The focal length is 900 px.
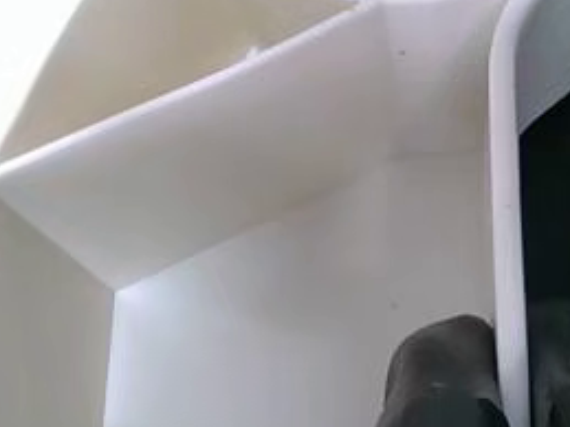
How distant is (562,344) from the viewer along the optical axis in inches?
2.91

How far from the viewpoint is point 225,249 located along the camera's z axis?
0.482 ft

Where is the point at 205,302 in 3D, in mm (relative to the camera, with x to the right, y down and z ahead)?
(-12, 14, 143)

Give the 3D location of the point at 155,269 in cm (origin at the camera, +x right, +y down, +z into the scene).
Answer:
(-2.0, 0.9, 14.9)

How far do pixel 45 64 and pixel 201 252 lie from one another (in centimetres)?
3.6

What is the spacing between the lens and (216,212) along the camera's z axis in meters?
0.14

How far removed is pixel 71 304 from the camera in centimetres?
13.8

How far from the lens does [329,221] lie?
0.464 feet

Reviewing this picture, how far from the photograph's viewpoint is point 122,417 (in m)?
0.14

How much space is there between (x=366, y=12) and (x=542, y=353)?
5.5 centimetres

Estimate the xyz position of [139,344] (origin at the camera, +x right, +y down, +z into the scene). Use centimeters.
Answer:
(-2.2, 2.1, 14.4)

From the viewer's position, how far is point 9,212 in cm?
12.9

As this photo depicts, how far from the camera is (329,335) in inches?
5.25

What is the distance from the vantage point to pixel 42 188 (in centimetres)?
12.7

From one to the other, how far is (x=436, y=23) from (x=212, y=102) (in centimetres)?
3.1
